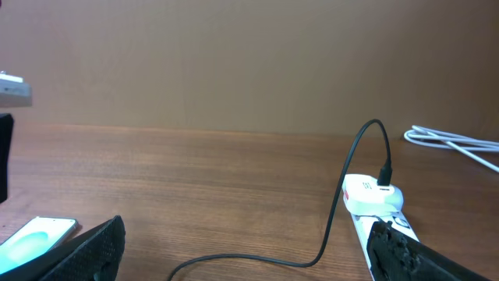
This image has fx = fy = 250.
<question>sideways move needed to align with the phone near x=45, y=231?
Options: left: 26.6 centimeters | right: 26.6 centimeters</question>
<answer>left: 26.6 centimeters</answer>
